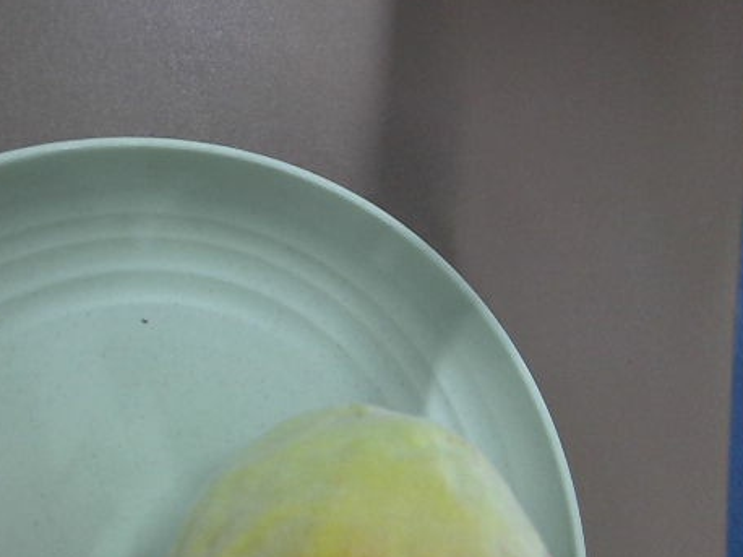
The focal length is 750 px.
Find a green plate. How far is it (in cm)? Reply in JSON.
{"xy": [31, 343], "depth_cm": 19.6}
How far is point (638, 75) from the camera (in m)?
0.273
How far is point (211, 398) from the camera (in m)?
0.207
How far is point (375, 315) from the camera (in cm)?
21.9
